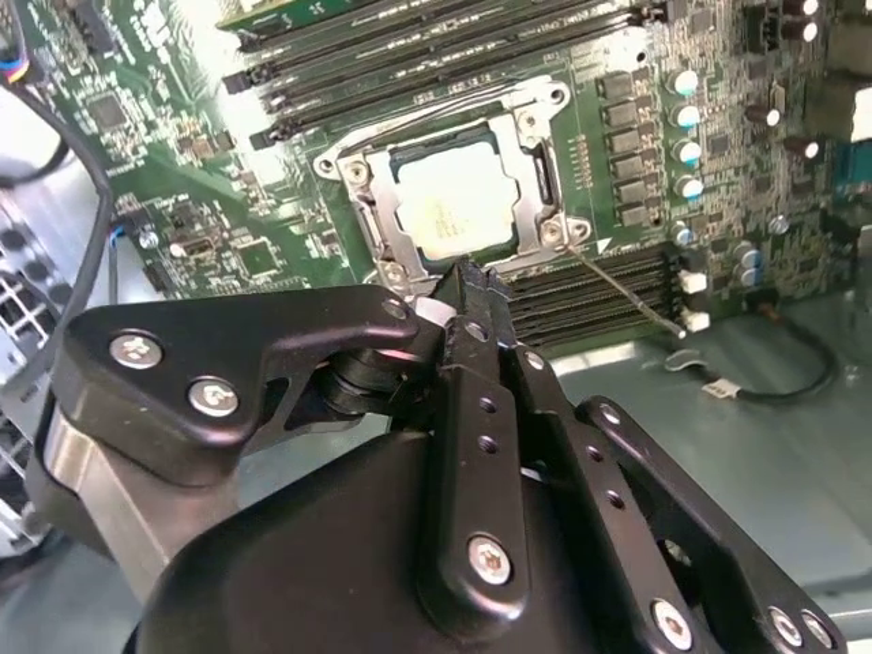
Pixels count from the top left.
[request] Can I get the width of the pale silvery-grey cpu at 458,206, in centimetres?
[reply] About 4.9 cm
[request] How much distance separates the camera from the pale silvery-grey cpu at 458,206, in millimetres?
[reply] About 218 mm
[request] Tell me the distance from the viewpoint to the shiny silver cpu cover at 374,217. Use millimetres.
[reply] About 223 mm
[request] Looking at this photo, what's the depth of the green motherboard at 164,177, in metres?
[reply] About 0.222 m
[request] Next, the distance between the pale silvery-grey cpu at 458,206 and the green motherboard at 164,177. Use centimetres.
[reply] About 12.2 cm
